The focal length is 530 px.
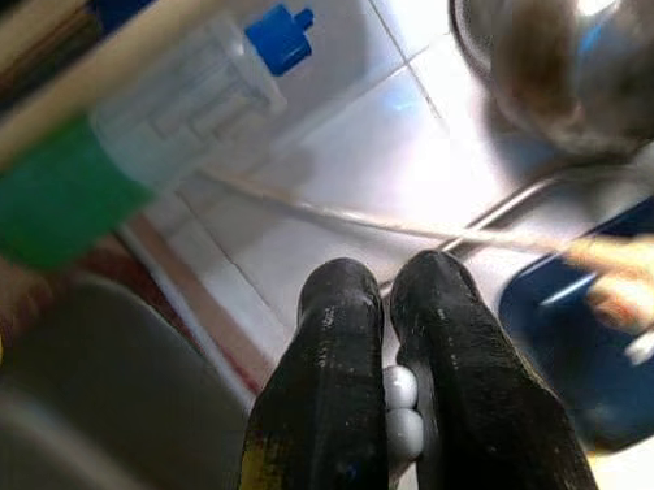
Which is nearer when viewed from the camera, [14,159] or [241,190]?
[14,159]

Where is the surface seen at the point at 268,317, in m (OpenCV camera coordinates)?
(-0.058, 0.073, 0.526)

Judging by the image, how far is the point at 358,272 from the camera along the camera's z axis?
0.094 meters

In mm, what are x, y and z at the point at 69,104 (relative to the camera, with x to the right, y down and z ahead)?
(-130, -71, 266)

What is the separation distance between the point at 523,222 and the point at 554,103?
16.0 centimetres

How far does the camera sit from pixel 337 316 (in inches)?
2.95

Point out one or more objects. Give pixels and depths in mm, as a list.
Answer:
- brush (401,406): 77 mm

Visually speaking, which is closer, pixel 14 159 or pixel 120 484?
pixel 14 159

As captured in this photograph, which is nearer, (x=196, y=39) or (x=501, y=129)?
(x=196, y=39)

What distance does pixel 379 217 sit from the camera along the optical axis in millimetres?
463

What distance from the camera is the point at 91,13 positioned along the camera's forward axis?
25.1cm

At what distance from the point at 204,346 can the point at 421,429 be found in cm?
38.0

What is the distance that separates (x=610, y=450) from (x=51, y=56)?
66.4 cm

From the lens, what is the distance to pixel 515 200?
0.494m

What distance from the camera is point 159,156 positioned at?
274 millimetres

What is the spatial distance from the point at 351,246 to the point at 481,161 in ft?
0.494

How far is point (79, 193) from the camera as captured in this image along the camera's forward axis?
0.899 feet

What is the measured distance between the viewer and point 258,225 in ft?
1.608
